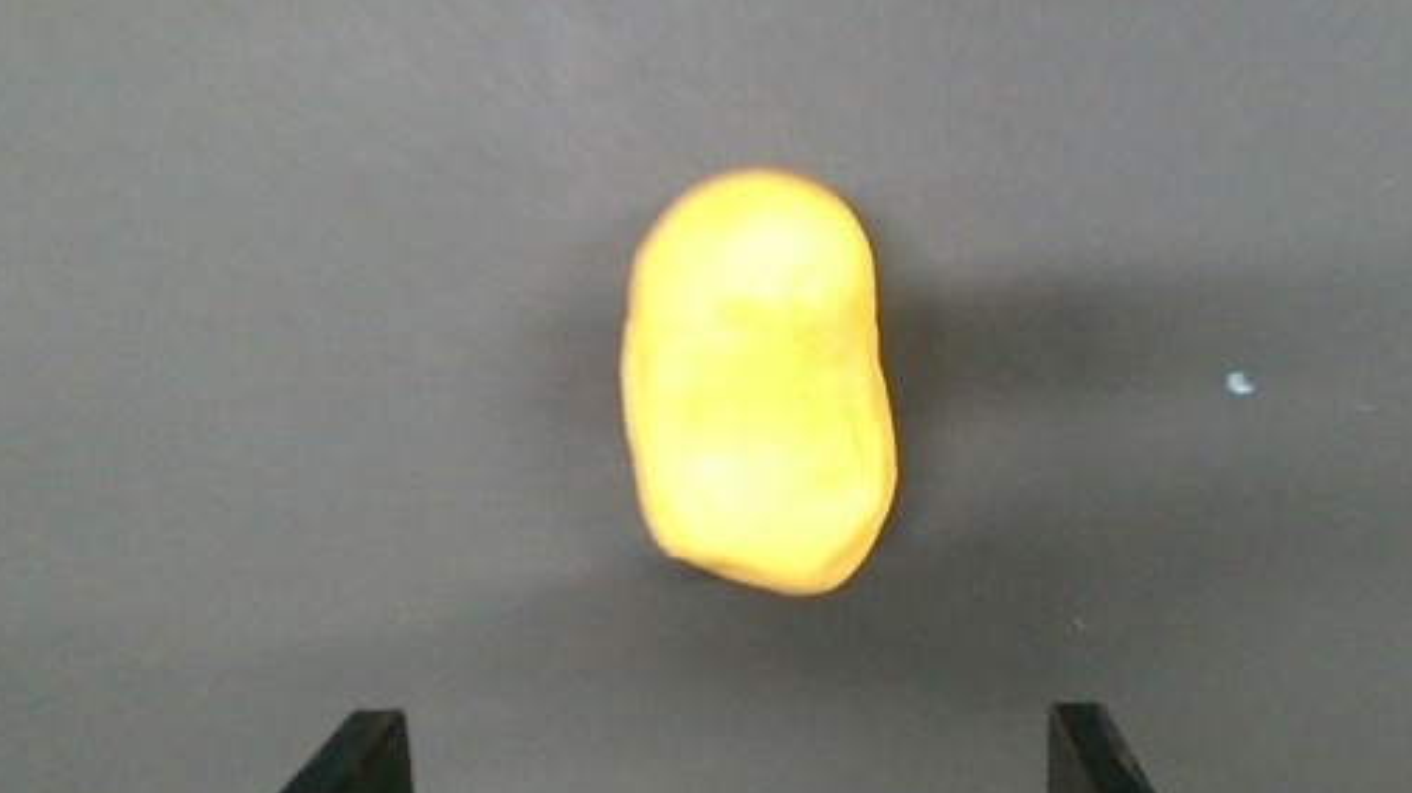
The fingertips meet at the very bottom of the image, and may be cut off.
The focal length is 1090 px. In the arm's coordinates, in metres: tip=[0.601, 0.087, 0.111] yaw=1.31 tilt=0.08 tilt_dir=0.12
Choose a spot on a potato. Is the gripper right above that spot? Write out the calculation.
Potato: pixel (760, 389)
Where the gripper would land: (745, 589)
Offset right in the picture ≈ 0.005 m
Offset up in the picture ≈ 0.046 m
Picture right, in the arm's axes = (cos(yaw), sin(yaw)) = (cos(1.31), sin(1.31)) = (0.258, 0.966)
Picture up, in the arm's axes = (-sin(yaw), cos(yaw)) = (-0.966, 0.258)
Move = offset right × picture right + offset up × picture up = 0.005 × (0.258, 0.966) + 0.046 × (-0.966, 0.258) = (-0.043, 0.017) m
Goal = tip + move = (0.601, 0.087) + (-0.043, 0.017) = (0.558, 0.104) m
Length of the move = √((-0.043)² + 0.017²) = 0.046 m
Lined up (within 0.02 m)? 0.046 ≥ 0.02, so no
